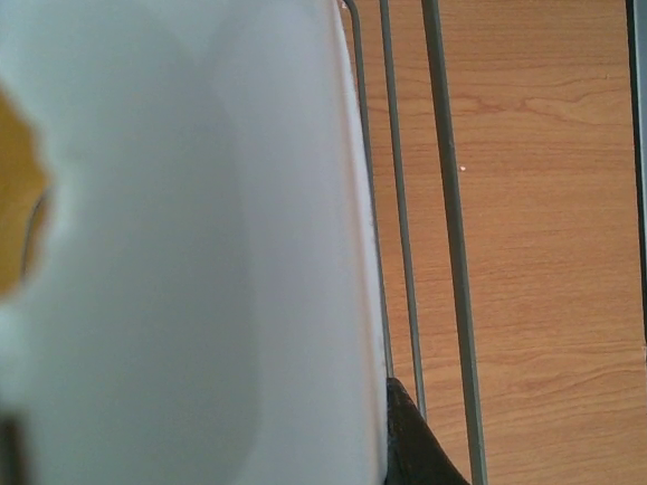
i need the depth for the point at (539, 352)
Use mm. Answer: 290 millimeters from the camera.
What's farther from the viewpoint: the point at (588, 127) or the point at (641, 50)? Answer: The point at (641, 50) is the farther one.
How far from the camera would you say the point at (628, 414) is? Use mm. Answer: The camera is 299 millimeters from the point at (628, 414).
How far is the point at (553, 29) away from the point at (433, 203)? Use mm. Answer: My estimate is 154 millimeters.
